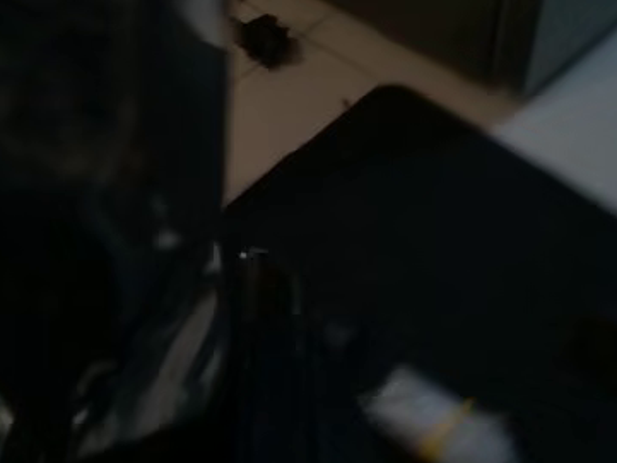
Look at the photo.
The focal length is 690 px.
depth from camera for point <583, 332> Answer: 639 millimetres.
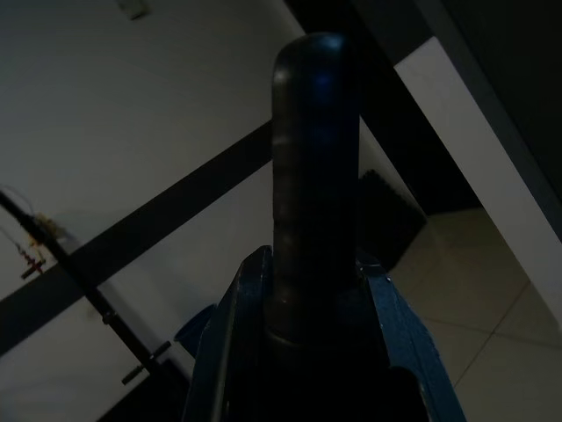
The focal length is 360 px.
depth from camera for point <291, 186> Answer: 69 millimetres.
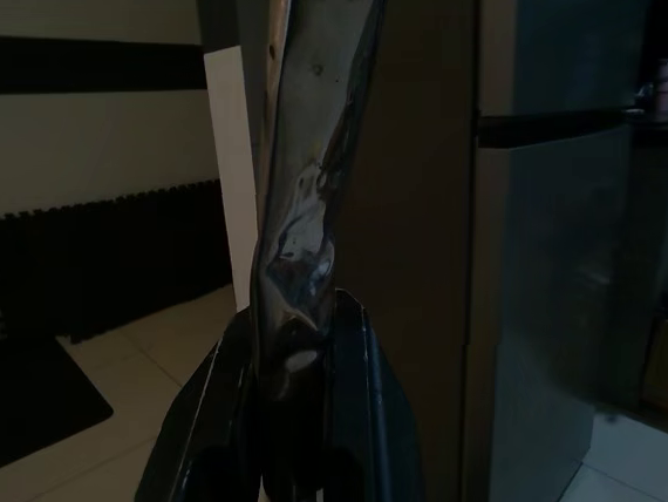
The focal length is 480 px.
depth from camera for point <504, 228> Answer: 604 millimetres.
